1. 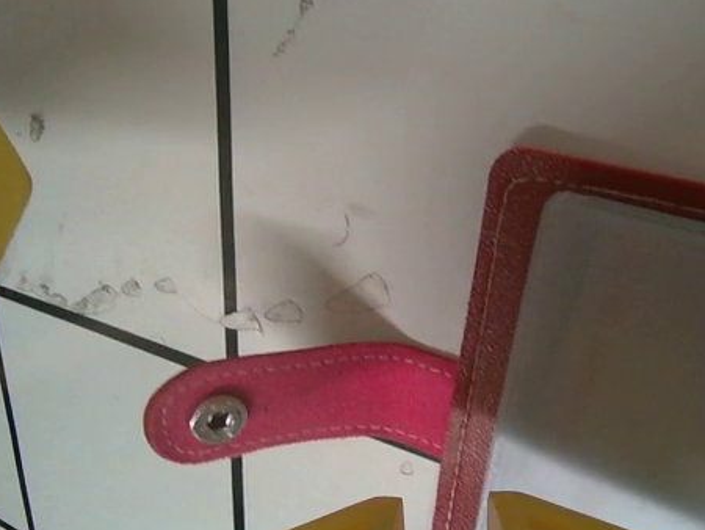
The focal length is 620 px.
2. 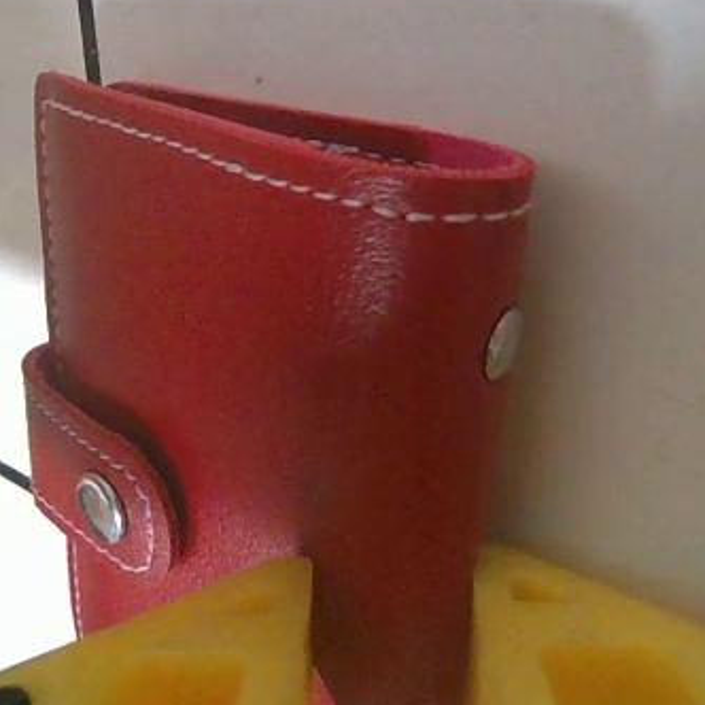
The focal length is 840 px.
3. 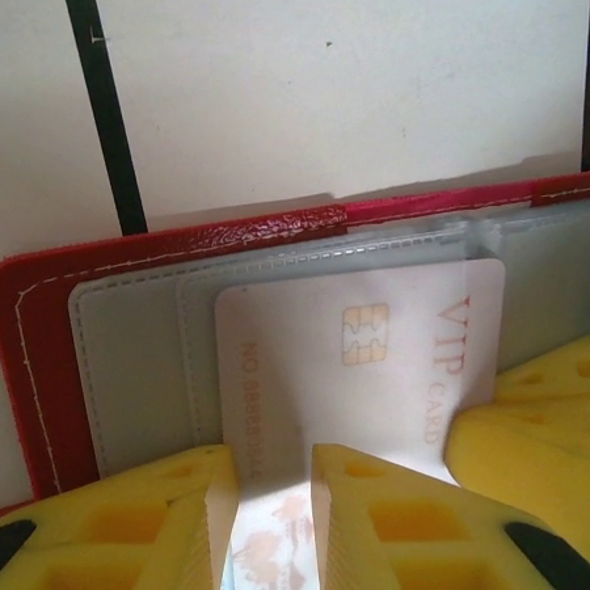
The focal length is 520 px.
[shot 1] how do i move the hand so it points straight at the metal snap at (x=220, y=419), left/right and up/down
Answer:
left 1.6 inches, up 0.1 inches
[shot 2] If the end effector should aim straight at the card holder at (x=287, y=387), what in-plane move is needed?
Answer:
left 0.4 inches, up 1.0 inches
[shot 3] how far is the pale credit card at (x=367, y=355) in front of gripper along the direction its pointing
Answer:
roughly 0.3 inches
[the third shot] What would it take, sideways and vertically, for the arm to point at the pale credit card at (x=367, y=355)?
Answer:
right 0.7 inches, up 0.7 inches
